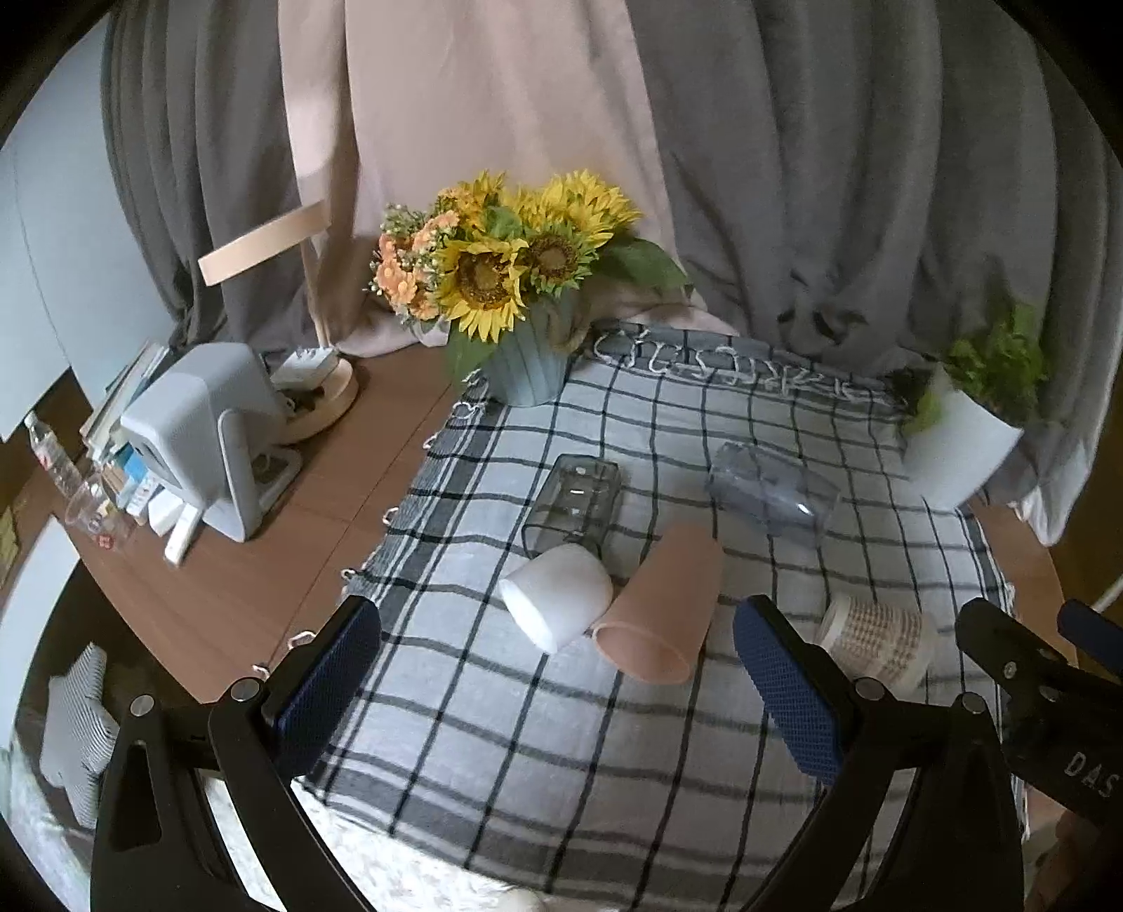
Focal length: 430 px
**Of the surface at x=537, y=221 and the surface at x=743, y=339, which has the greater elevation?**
the surface at x=537, y=221

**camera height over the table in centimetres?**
31.6 centimeters

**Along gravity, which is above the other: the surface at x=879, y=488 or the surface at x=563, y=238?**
the surface at x=563, y=238

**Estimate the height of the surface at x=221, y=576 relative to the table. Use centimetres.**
0.0 centimeters

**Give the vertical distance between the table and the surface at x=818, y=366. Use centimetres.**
4.1 centimeters

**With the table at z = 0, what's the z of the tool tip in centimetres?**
19.7 centimeters

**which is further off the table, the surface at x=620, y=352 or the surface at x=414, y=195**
the surface at x=414, y=195

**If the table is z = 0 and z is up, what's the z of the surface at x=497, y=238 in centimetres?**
22.5 centimeters

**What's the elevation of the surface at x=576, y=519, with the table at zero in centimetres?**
5.3 centimeters

